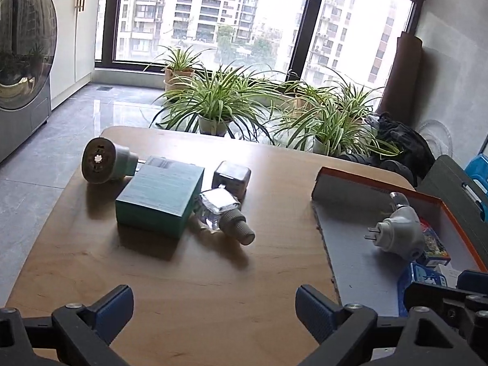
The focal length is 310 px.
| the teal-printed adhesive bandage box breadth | 7.1 centimetres |
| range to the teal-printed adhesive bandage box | 28.4 centimetres |
